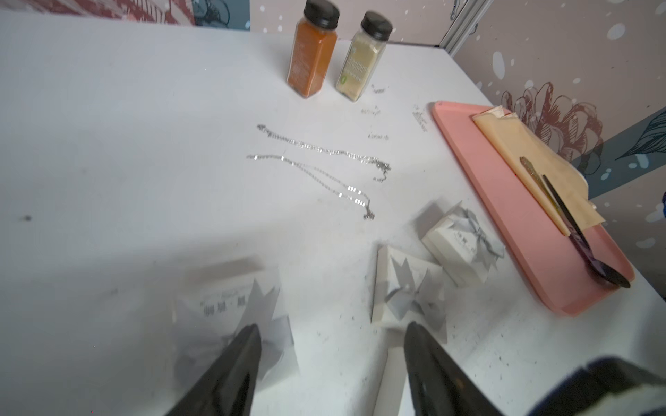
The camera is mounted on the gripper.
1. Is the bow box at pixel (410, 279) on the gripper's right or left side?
It's right for the bow box at pixel (410, 279).
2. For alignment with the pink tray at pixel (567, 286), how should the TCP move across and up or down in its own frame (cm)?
To line the gripper up with the pink tray at pixel (567, 286) in its own frame, it should move 35.0 cm to the right and 17.2 cm down.
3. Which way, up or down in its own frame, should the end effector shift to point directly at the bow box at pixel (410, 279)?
For pointing at the bow box at pixel (410, 279), the required vertical shift in the gripper's own frame is down.
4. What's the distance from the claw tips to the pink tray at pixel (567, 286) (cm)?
The fingertips are 43.5 cm from the pink tray at pixel (567, 286).
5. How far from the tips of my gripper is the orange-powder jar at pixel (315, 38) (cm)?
The gap is 30.8 cm.
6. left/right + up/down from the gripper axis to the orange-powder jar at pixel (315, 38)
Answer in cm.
In the gripper's own frame, pointing the fingers straight at the orange-powder jar at pixel (315, 38) calls for a shift of 1.9 cm to the left and 12.8 cm up.
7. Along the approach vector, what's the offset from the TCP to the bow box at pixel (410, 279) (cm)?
About 11.9 cm, forward only.
